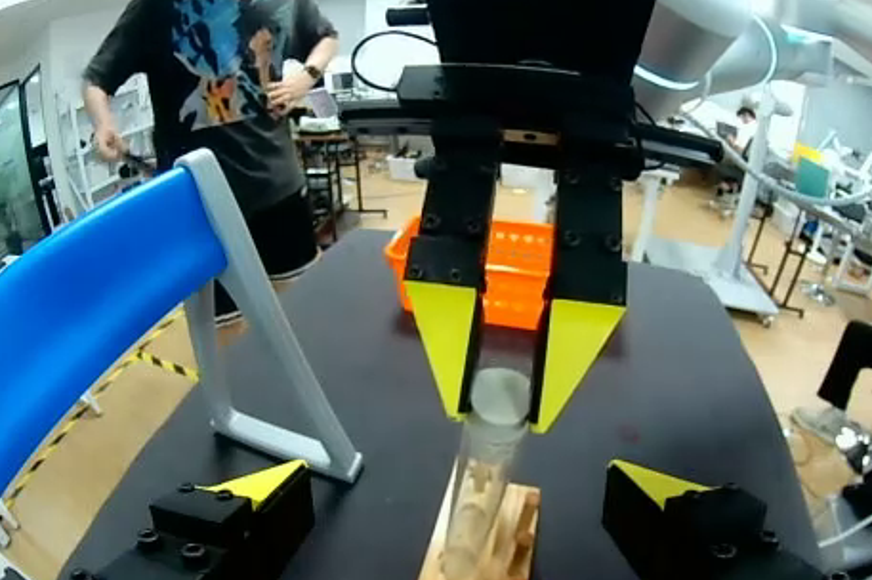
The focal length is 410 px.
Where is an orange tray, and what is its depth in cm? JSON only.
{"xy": [521, 247], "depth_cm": 58.6}
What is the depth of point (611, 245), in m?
0.107
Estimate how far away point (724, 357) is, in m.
0.468
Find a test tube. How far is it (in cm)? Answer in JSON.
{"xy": [497, 424], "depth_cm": 10.6}
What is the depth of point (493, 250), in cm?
59.7
